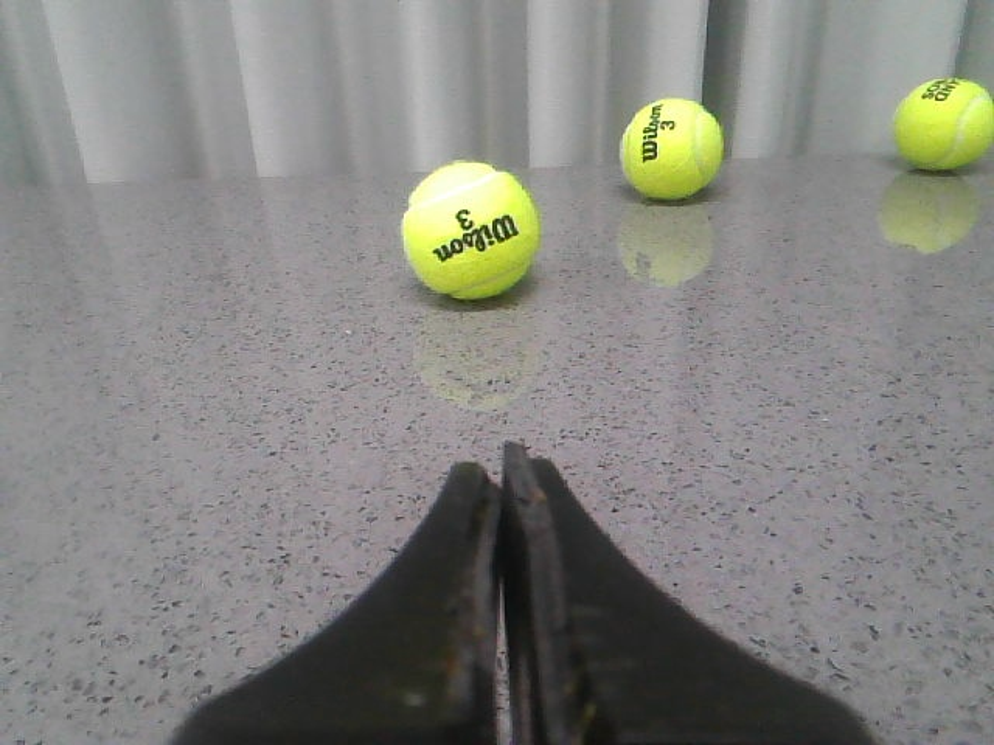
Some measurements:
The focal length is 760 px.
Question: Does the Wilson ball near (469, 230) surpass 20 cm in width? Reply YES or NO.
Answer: NO.

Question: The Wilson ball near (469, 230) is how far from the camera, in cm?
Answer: Around 35.7 cm.

